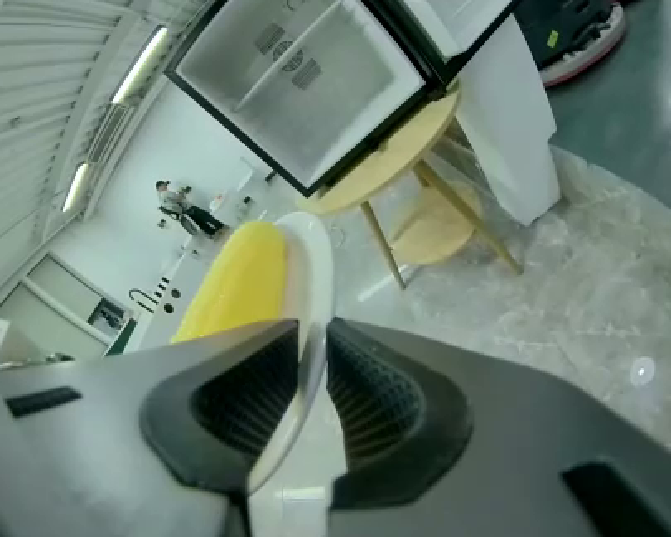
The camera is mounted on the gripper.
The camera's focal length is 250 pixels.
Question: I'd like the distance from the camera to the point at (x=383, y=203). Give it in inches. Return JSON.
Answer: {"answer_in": 64.1}

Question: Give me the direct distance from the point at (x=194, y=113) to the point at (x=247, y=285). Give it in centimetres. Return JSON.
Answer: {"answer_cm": 439.4}

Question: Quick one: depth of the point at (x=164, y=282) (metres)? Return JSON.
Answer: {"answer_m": 2.463}

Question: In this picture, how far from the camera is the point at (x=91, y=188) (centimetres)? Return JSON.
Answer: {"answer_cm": 343.0}

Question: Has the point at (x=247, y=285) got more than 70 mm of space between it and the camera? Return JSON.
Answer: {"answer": true}

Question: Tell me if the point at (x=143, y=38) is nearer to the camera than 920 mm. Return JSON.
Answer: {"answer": false}

